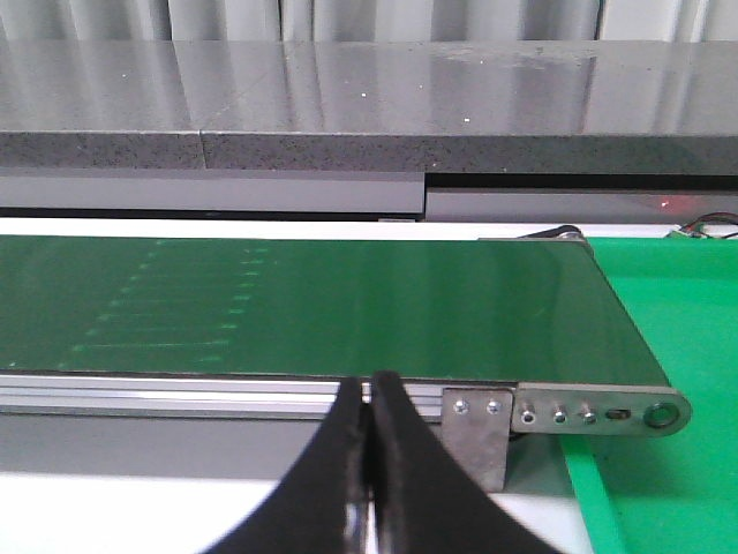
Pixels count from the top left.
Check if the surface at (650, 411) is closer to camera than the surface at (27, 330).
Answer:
yes
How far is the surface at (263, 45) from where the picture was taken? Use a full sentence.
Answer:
Measured from the camera, the surface at (263, 45) is 41 inches away.
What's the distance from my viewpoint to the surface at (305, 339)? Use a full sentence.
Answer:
The camera's distance to the surface at (305, 339) comes out to 12 inches.
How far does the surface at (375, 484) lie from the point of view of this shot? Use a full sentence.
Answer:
Along the camera's viewing axis, the surface at (375, 484) is 4 inches out.
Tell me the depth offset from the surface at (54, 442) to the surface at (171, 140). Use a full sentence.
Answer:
The front-to-back separation from the surface at (54, 442) back to the surface at (171, 140) is 9 inches.
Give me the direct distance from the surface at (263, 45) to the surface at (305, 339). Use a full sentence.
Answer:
Taking depth into account, the surface at (263, 45) and the surface at (305, 339) are 34 inches apart.
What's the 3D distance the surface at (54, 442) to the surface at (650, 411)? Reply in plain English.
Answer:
Straight-line distance, the surface at (54, 442) to the surface at (650, 411): 13 inches.
